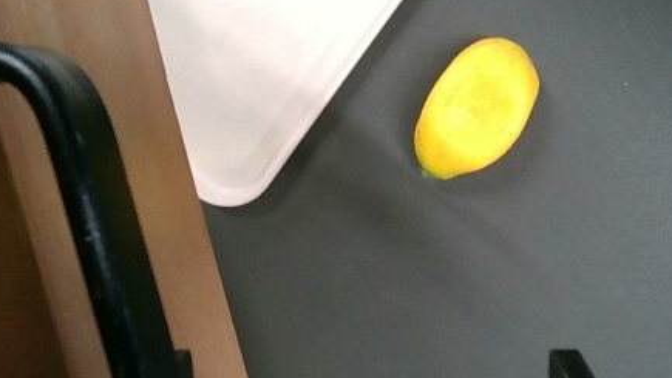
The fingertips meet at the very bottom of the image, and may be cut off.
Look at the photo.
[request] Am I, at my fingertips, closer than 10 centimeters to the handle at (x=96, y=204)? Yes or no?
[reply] yes
